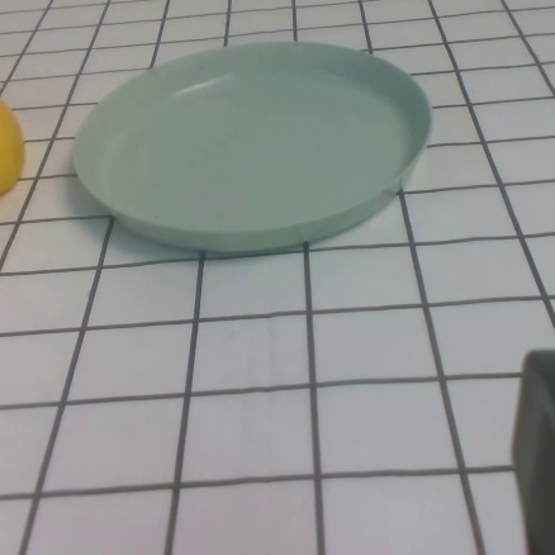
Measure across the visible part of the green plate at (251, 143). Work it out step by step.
Real size ≈ 18.1 cm
Opposite edges: (75, 147), (423, 147)
Size in the image = 423 - 75 = 348 px
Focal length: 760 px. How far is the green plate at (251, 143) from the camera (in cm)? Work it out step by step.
Depth = focal length × real size / size in the image = 760 × 18.1 / 348 = 39.5 cm
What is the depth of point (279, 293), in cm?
32.7
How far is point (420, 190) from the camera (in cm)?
38.0
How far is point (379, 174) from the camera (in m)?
0.385
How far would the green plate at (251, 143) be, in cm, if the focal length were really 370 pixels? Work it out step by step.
Depth = focal length × real size / size in the image = 370 × 18.1 / 348 = 19.2 cm
